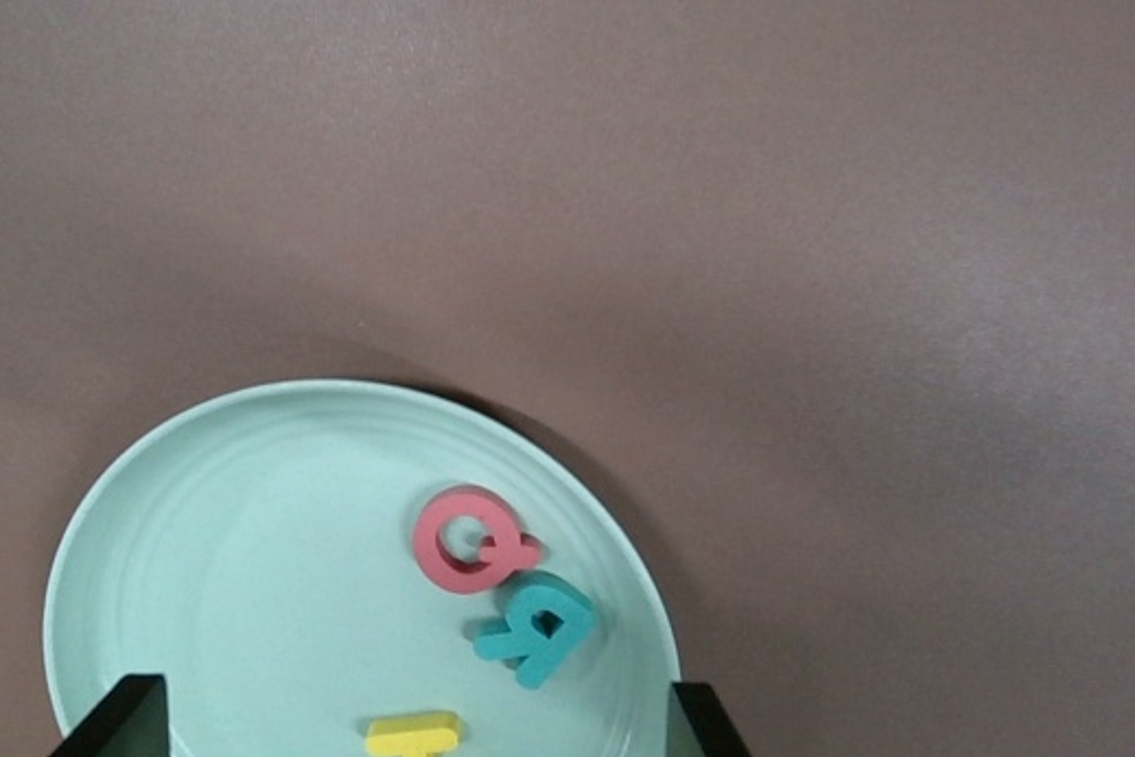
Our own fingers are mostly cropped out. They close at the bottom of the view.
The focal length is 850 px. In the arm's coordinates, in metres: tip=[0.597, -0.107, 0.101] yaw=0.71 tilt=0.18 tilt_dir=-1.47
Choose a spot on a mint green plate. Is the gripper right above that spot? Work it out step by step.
Mint green plate: pixel (235, 563)
Going straight down, the gripper lands at: (472, 528)
Error right in the image ≈ -0.079 m
Error up in the image ≈ -0.015 m
Image right, in the arm's axes = (cos(yaw), sin(yaw)) = (cos(0.71), sin(0.71)) = (0.758, 0.652)
Image up, in the arm's axes = (-sin(yaw), cos(yaw)) = (-0.652, 0.758)
Move = error right × image right + error up × image up = -0.079 × (0.758, 0.652) + (-0.015) × (-0.652, 0.758) = (-0.050, -0.063) m
New position = tip + move = (0.597, -0.107) + (-0.050, -0.063) = (0.547, -0.170) m
Distance to move = √((-0.050)² + (-0.063)²) = 0.080 m
Lined up (within 0.02 m)? 0.080 ≥ 0.02, so no
